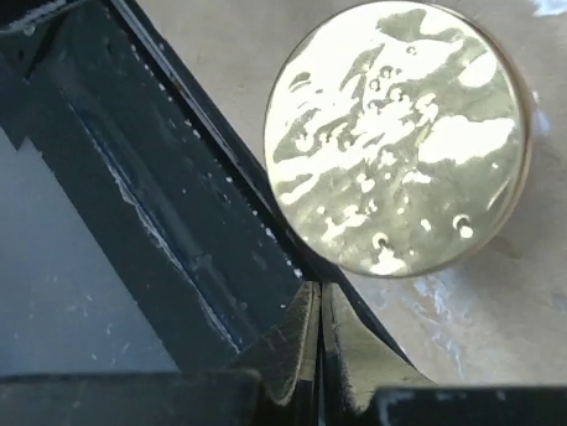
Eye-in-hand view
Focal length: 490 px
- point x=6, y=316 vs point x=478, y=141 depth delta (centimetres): 27.8
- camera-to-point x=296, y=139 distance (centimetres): 15.5
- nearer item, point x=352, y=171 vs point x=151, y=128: point x=352, y=171
